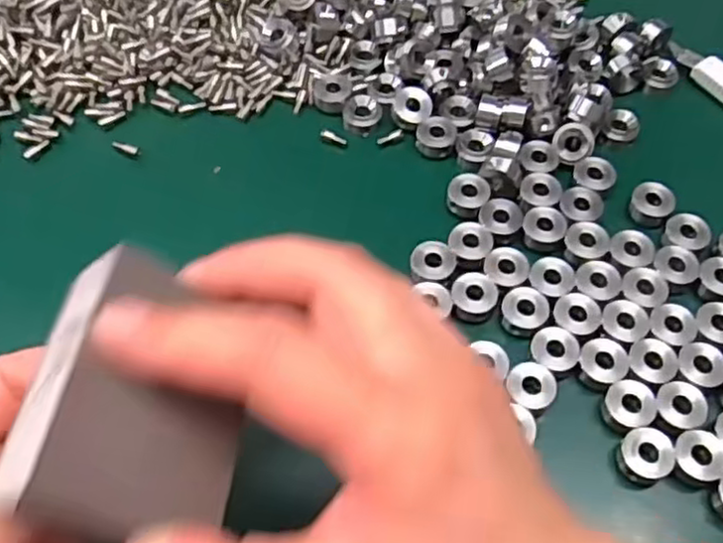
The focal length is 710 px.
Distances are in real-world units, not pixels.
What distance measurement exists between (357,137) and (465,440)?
225 mm

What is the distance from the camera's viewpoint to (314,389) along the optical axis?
0.515ft

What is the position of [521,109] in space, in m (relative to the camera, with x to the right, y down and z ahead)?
(0.079, -0.079, 0.345)

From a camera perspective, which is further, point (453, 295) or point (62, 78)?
point (62, 78)

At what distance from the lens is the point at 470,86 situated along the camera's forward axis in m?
0.36

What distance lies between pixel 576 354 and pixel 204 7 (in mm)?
265

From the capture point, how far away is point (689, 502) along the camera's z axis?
261 mm

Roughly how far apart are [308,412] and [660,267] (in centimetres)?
20.8

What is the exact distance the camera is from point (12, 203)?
1.132 ft

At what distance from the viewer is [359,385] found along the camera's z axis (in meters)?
0.16

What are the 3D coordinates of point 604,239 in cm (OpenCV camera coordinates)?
(10.9, -1.4, 31.2)

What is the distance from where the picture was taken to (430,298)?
297 mm

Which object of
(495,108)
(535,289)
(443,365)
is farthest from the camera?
(495,108)

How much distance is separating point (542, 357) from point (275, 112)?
0.18 m

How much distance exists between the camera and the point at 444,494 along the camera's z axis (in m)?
0.16

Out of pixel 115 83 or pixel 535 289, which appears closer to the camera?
pixel 535 289

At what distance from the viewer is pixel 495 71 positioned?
13.91 inches

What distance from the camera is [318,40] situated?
0.38 m

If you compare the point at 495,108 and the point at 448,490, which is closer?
the point at 448,490

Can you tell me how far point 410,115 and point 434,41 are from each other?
5.1 cm

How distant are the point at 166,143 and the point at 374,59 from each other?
0.12 meters

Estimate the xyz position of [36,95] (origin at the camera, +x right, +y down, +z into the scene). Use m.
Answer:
(-0.163, -0.088, 0.368)

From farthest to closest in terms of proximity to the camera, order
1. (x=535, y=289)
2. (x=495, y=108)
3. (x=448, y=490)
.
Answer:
1. (x=495, y=108)
2. (x=535, y=289)
3. (x=448, y=490)
